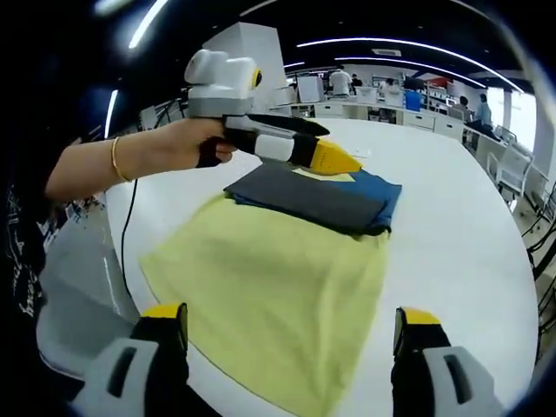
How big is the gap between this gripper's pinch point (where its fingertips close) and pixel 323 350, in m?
0.068

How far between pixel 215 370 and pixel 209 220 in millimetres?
254

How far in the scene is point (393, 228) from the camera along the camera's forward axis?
23.3cm

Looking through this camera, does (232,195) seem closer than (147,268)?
No

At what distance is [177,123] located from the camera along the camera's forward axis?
0.139 m

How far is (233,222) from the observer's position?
300 mm

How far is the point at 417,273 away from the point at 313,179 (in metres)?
0.255

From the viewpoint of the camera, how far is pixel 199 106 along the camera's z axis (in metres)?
0.133

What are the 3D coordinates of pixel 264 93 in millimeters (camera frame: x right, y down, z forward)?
(-365, -2157, 2527)

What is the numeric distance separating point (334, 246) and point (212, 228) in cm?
20.4

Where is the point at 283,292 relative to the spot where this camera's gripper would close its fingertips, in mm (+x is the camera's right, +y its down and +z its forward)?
(-14, 23, 65)

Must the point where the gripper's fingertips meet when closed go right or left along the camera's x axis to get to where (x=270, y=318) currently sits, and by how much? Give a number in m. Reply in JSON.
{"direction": "left", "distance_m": 0.027}

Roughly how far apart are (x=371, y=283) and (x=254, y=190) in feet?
0.881

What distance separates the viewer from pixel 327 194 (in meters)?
0.305

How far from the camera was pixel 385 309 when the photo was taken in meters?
0.152

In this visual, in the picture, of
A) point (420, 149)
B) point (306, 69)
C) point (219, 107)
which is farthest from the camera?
point (306, 69)

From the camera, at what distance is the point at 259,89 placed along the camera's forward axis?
2428 mm

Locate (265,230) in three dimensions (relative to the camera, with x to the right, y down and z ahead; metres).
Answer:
(-0.031, 0.014, 0.272)

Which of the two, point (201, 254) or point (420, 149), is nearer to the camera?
point (201, 254)

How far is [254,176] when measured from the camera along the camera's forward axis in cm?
40.4

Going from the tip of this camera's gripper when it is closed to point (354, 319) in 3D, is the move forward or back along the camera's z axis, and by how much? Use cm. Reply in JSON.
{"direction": "forward", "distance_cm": 2.6}

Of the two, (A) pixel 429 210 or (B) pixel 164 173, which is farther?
(B) pixel 164 173

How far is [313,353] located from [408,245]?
177mm

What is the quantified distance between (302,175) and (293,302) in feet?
0.869

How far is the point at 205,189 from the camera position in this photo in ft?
1.391

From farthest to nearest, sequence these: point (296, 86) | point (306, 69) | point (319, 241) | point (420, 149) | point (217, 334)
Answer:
point (306, 69) → point (296, 86) → point (420, 149) → point (319, 241) → point (217, 334)

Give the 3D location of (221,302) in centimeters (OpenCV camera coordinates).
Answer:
(-7.6, 9.6, 19.2)
